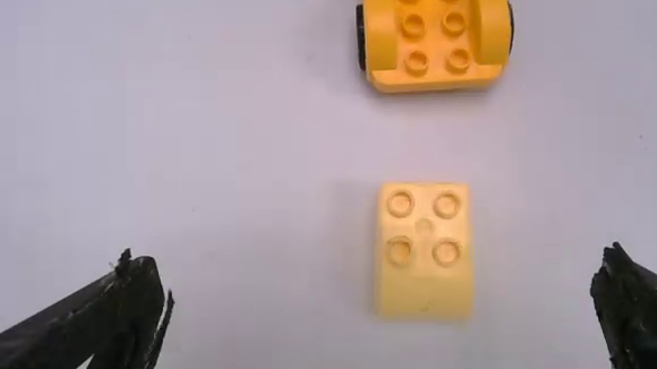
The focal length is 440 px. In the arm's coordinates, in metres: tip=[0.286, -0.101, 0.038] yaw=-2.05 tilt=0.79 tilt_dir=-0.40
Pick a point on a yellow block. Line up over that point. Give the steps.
Yellow block: at (425, 281)
Spot straight below the gripper: (387, 278)
Offset right in the image ≈ 0.013 m
Offset up in the image ≈ -0.001 m
Image right, in the arm's axes = (cos(yaw), sin(yaw)) = (cos(-2.05), sin(-2.05)) = (-0.461, -0.887)
Image up, in the arm's axes = (-sin(yaw), cos(yaw)) = (0.887, -0.461)
Move = offset right × image right + offset up × image up = 0.013 × (-0.461, -0.887) + (-0.001) × (0.887, -0.461) = (-0.007, -0.011) m
Target = tip + move = (0.286, -0.101) + (-0.007, -0.011) = (0.279, -0.112) m
Distance to move = √((-0.007)² + (-0.011)²) = 0.013 m
Lined up to begin with (within 0.02 m)? 0.013 < 0.02, so yes
